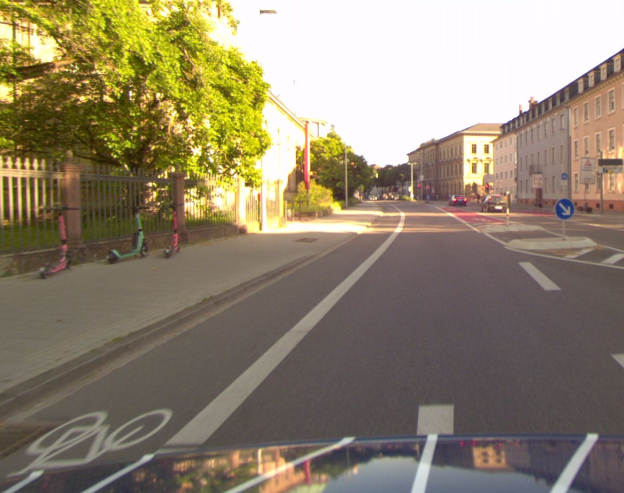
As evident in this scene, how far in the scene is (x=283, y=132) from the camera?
4673 cm

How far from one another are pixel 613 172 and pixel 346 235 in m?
23.0

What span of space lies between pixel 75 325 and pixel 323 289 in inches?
145

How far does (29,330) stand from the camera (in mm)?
6867

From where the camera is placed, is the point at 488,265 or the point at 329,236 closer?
the point at 488,265

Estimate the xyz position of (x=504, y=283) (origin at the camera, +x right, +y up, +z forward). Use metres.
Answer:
(3.48, -0.71, 8.06)

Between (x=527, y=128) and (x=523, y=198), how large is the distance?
10.2 meters

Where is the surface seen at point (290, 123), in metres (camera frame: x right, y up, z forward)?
(-1.79, 12.78, 50.09)

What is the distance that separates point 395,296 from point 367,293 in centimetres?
57

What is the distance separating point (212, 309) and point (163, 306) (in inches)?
29.7

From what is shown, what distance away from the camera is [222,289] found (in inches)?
356

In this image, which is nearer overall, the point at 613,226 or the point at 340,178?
the point at 613,226

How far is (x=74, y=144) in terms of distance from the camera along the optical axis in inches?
746

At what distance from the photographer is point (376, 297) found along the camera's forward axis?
789 centimetres

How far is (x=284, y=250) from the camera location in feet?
47.9

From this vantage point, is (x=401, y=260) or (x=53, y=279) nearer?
(x=53, y=279)

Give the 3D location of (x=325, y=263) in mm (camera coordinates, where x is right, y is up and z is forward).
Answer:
(460, -409, 12254)

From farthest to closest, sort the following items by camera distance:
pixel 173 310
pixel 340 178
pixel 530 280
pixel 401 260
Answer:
pixel 340 178
pixel 401 260
pixel 530 280
pixel 173 310

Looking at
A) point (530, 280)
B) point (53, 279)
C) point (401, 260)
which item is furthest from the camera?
point (401, 260)

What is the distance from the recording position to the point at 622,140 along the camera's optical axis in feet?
109

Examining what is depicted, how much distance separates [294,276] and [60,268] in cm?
410

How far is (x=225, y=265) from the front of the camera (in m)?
11.7

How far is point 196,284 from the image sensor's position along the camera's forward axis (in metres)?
9.53
